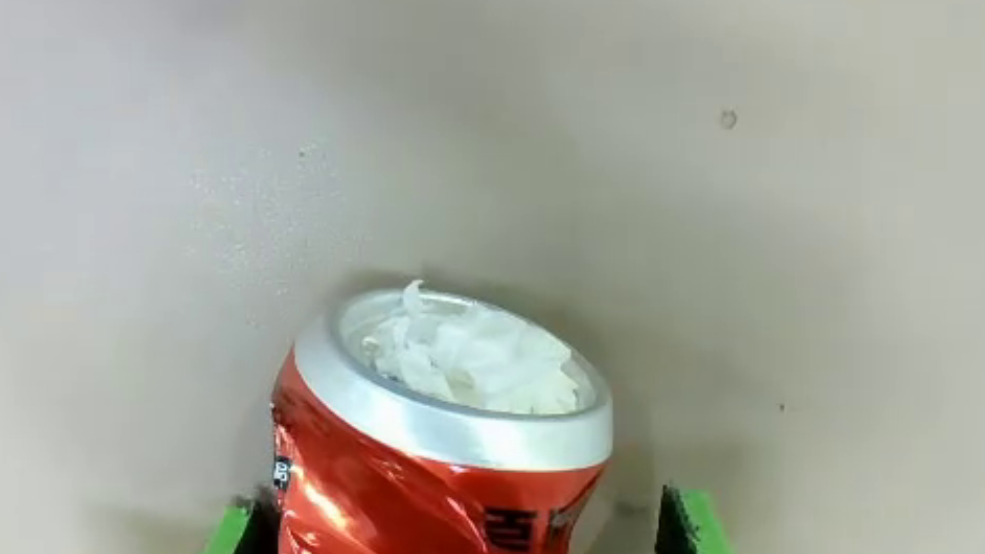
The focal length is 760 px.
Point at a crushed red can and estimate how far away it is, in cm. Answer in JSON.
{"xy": [429, 509], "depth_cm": 10.5}
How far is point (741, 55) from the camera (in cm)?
13.9
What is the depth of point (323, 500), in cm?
10.9
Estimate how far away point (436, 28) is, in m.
0.13
